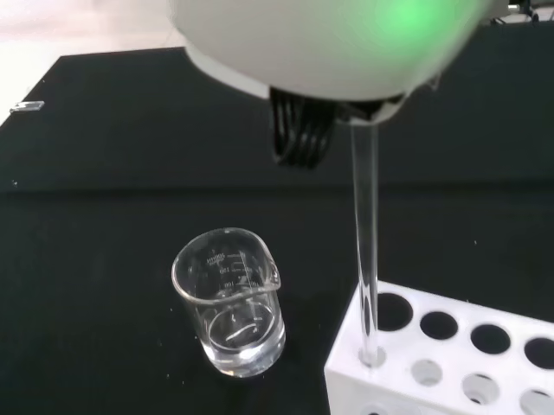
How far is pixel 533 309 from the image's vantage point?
412 mm

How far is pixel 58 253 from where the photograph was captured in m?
0.526

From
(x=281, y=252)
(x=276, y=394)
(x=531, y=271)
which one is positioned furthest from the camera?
(x=281, y=252)

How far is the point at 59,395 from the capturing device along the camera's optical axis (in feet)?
1.353

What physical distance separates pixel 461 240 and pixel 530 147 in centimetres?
15.3

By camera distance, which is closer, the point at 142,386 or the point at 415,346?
the point at 415,346

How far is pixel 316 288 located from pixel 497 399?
197mm

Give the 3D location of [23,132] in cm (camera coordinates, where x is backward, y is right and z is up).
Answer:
(-70.0, -33.5, 10.0)

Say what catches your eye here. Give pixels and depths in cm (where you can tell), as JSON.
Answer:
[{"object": "glass rod", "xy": [366, 252]}, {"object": "rack", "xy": [450, 354], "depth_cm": 29.7}]

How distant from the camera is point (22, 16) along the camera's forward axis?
3.040 metres

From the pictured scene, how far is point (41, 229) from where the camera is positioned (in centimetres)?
55.5

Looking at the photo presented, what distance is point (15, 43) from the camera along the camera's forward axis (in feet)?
9.205

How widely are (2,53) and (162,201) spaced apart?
265.1 centimetres

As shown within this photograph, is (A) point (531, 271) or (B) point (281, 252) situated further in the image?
(B) point (281, 252)

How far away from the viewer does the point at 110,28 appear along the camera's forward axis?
2763 millimetres

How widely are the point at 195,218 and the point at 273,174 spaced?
98 mm

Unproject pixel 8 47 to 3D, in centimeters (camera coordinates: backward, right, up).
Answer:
(-277.2, -140.9, 83.6)

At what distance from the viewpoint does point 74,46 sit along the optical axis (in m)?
2.668
